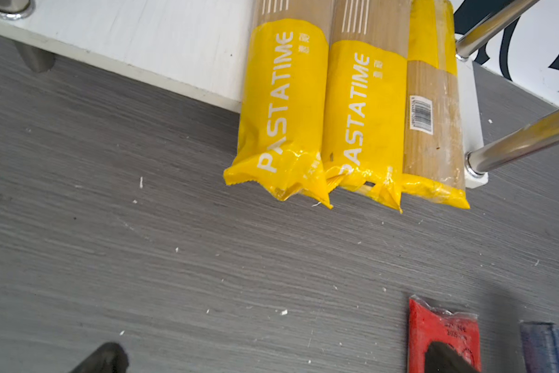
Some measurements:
If you had to point to where the chrome post at [497, 154] isn't, would you point left or right of centre?
a: right b: left
b
Which way, left or right, would I slide the gripper in a photo edit to move it toward the chrome post at [497, 154]?
a: left b: right
b
